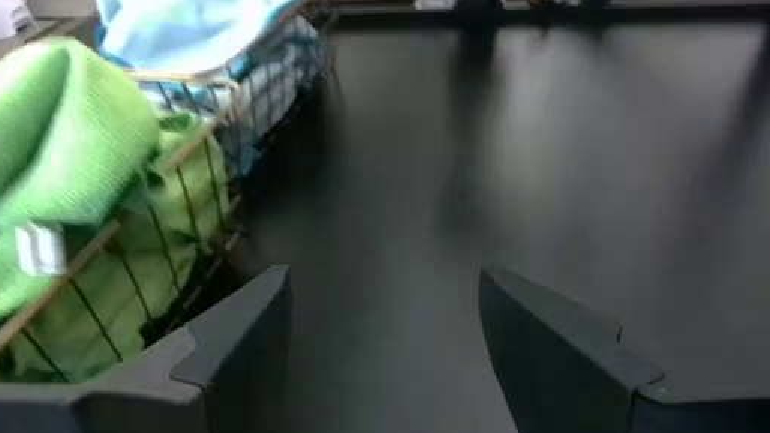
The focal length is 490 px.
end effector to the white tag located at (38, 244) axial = 8.8 centimeters
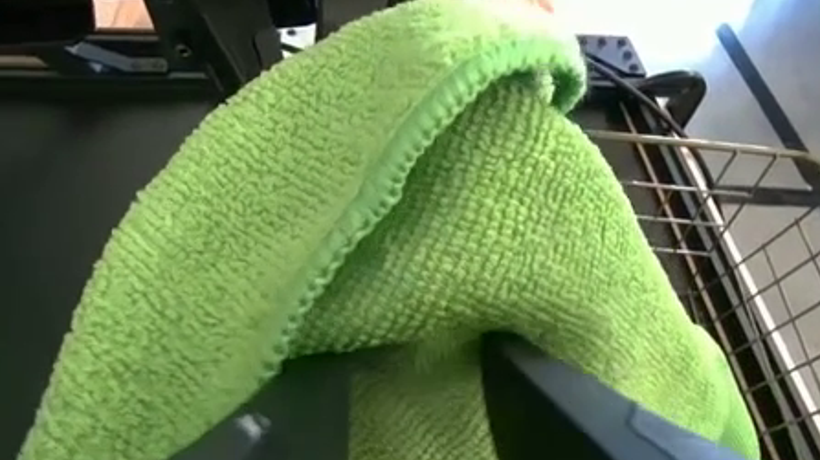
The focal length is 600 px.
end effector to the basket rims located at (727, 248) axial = 34.0 centimeters
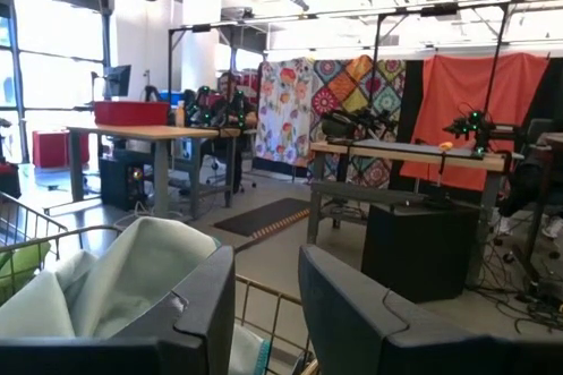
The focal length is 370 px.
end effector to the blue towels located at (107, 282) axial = 12.4 centimeters
